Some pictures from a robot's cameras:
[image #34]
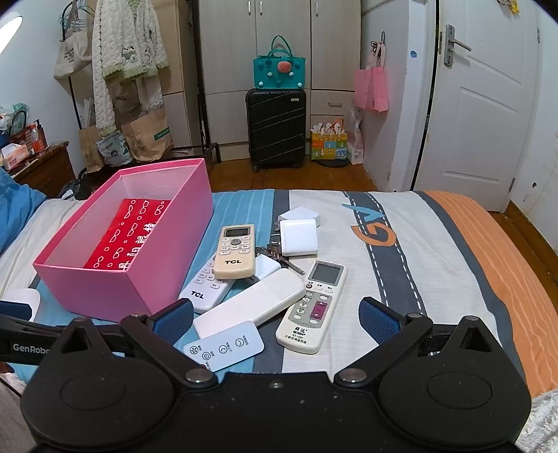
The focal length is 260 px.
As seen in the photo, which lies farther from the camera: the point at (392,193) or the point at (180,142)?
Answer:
The point at (180,142)
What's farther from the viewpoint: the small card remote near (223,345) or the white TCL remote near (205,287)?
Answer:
The white TCL remote
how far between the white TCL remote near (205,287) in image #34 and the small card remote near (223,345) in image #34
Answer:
Approximately 0.099 m
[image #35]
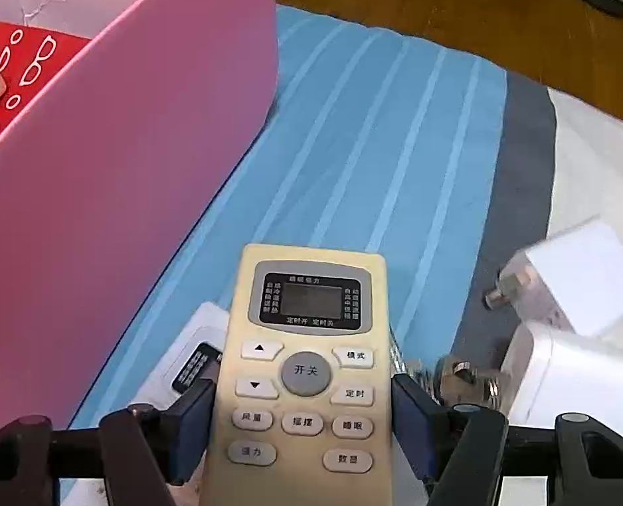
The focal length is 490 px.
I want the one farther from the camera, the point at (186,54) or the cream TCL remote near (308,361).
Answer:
The point at (186,54)
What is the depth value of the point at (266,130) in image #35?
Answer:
Approximately 0.252 m
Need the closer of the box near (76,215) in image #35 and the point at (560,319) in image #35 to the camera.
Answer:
The box near (76,215) in image #35
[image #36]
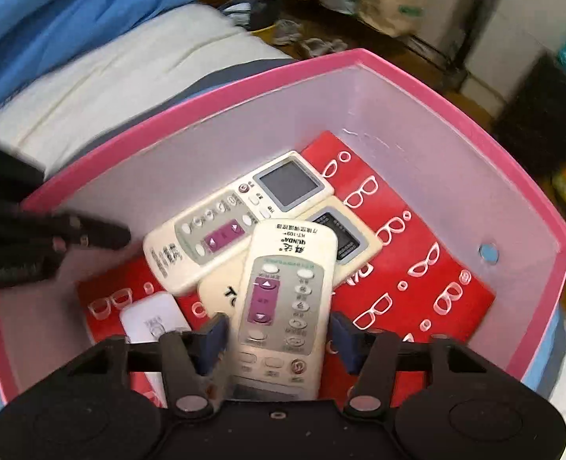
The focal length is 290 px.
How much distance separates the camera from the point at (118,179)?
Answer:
Approximately 0.155 m
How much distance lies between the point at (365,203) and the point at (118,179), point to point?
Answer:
Approximately 0.169 m
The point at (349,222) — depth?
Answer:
Approximately 0.205 m
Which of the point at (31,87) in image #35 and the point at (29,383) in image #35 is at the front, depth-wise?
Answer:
The point at (29,383) in image #35
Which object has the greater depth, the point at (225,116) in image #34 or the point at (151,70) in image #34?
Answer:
The point at (225,116) in image #34
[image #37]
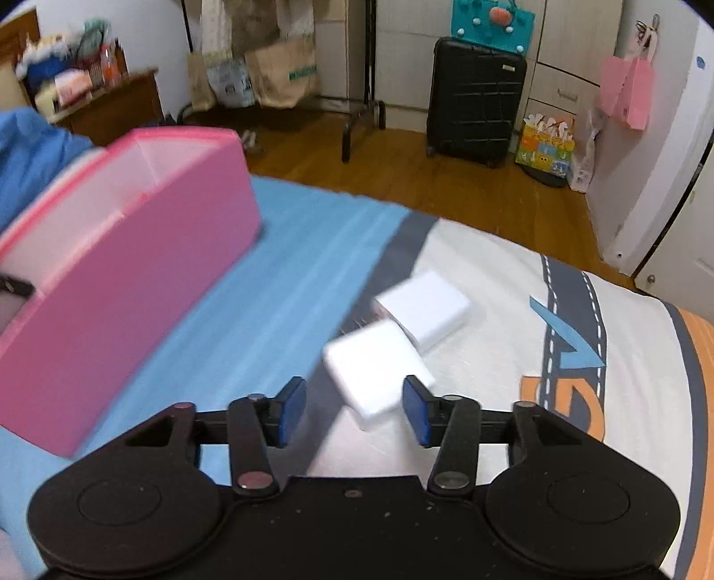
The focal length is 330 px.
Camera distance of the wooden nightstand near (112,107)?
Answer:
Approximately 0.757 m
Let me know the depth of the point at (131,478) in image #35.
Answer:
Approximately 0.068 m
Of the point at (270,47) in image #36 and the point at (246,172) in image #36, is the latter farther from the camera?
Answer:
No
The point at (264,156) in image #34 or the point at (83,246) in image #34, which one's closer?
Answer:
The point at (83,246) in image #34
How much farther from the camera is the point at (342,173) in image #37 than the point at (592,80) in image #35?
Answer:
0.218 m
